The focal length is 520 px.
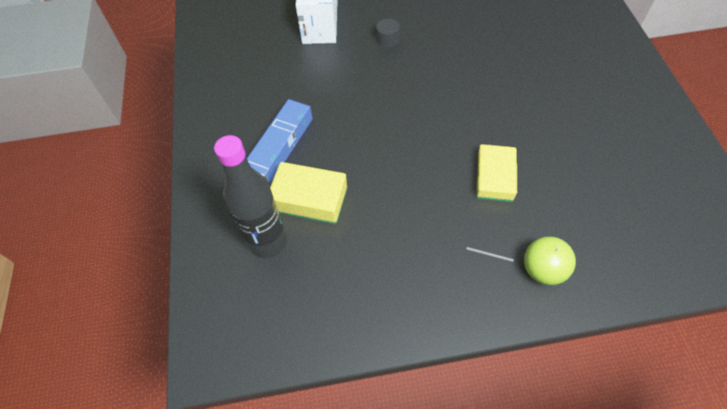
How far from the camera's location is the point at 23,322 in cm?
158.4

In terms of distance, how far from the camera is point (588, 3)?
102.6 cm

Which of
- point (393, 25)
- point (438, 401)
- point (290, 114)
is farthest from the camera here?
point (438, 401)

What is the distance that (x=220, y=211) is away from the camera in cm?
80.4

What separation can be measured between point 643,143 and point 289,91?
609 millimetres

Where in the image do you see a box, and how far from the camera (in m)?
(280, 139), 0.831 m

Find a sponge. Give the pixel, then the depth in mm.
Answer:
[309,192], 769 mm

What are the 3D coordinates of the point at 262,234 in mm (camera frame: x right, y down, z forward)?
(-137, 40, 699)

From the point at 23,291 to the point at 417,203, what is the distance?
145.8 cm

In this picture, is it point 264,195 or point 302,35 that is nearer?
point 264,195

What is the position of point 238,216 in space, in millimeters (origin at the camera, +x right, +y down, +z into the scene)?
(-159, 15, 657)

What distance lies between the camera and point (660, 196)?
79.4 centimetres

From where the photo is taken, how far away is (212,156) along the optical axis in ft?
2.822

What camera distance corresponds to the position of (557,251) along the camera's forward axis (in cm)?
68.5

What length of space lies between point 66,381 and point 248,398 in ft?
3.638

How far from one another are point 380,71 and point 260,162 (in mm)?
299

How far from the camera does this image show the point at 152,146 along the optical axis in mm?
1921

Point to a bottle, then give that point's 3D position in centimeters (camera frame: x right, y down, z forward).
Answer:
[251, 200], at (-13.8, -0.4, 63.5)

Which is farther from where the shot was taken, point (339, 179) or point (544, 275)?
point (339, 179)

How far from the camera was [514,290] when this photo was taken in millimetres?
723
